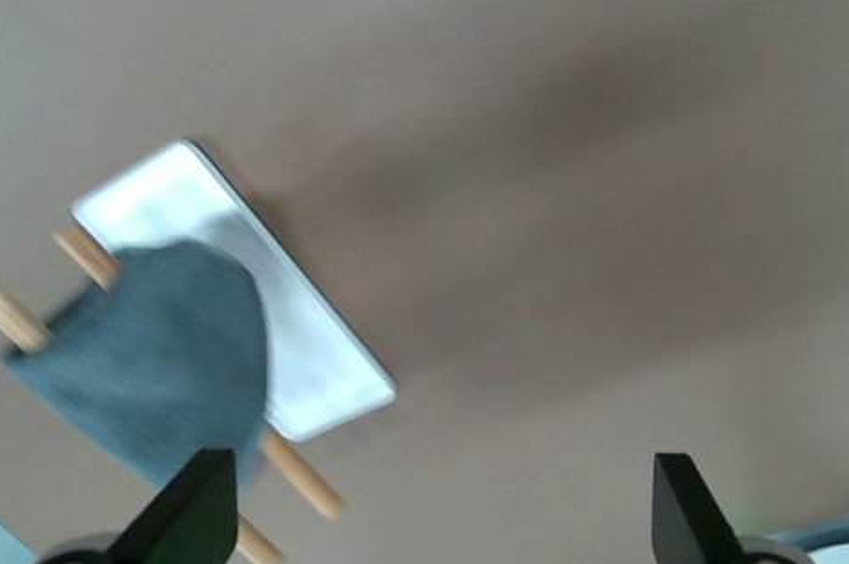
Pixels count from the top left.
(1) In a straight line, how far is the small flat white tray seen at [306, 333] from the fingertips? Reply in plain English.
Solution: Distance is 38.1 centimeters.
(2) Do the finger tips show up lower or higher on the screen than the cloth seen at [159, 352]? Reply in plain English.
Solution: The finger tips are lower in the frame.
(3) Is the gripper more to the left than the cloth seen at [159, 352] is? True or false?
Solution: False
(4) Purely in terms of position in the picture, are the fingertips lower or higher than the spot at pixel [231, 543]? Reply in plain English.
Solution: The fingertips are higher in the picture.
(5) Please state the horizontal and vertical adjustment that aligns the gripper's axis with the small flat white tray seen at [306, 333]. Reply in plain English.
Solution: The gripper should go 12.7 centimeters to the left and 6.9 centimeters down.
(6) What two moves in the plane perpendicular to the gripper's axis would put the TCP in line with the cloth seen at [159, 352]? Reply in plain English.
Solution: The sideways and vertical offset from the gripper's axis to the cloth seen at [159, 352] is 17.3 centimeters to the left and 4.1 centimeters down.
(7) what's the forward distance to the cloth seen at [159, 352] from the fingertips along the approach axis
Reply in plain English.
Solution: Looks like 21.9 centimeters.
